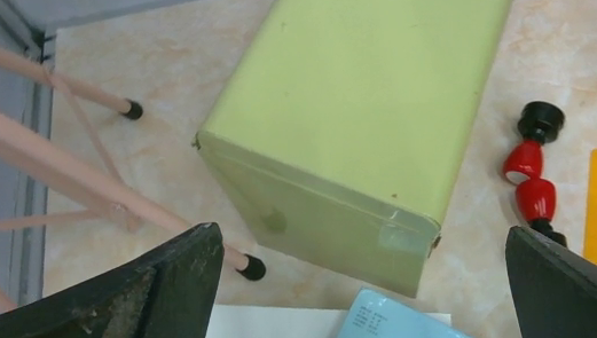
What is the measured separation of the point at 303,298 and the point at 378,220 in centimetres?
17.0

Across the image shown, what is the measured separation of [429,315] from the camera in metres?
0.36

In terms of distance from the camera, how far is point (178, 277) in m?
0.12

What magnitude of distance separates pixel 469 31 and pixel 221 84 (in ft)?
1.03

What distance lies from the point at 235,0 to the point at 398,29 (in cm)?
35.5

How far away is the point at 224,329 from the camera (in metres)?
0.39

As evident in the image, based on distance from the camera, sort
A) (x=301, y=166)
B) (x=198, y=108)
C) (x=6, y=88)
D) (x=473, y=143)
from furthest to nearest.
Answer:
1. (x=6, y=88)
2. (x=198, y=108)
3. (x=473, y=143)
4. (x=301, y=166)

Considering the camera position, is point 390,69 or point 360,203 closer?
point 360,203

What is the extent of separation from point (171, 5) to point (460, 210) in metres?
0.43

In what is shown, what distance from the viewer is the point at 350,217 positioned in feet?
0.99

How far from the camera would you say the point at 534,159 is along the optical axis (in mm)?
424

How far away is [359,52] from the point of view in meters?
0.30

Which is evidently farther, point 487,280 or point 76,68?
point 76,68

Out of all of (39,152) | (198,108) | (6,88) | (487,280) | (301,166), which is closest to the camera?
(301,166)

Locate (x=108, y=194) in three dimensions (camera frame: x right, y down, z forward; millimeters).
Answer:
(-118, 16, 326)

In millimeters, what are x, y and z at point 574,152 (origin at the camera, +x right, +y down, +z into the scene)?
(270, -16, 453)

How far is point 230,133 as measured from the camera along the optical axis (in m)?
0.28

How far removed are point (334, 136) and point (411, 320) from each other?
0.528 ft

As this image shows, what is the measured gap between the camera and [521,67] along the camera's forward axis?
0.51m

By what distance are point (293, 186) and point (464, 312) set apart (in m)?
0.21

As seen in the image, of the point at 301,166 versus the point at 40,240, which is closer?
the point at 301,166

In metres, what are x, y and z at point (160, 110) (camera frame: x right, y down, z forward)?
(-0.145, -0.062, 0.552)

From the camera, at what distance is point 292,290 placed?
1.429ft
